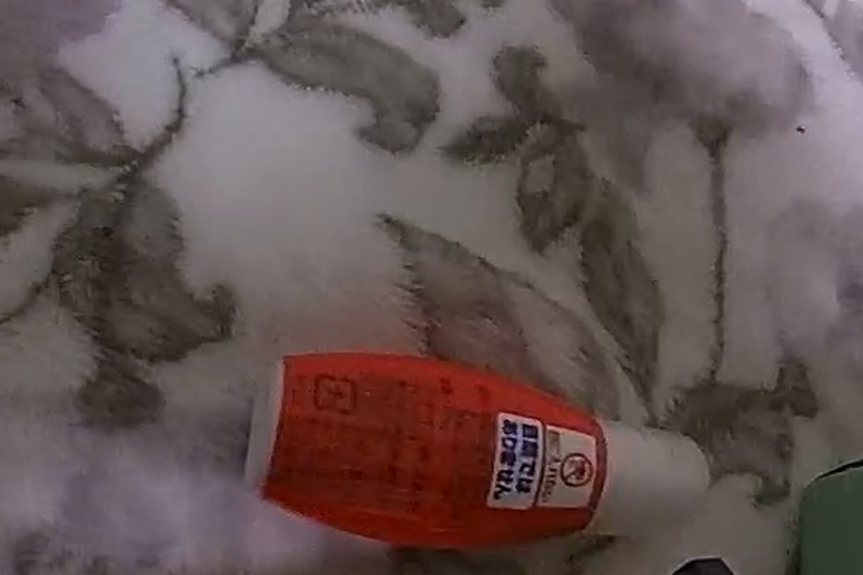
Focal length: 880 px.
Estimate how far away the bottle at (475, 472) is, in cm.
13.0
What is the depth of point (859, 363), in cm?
16.4
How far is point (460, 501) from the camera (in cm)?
12.2
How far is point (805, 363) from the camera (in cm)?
16.0
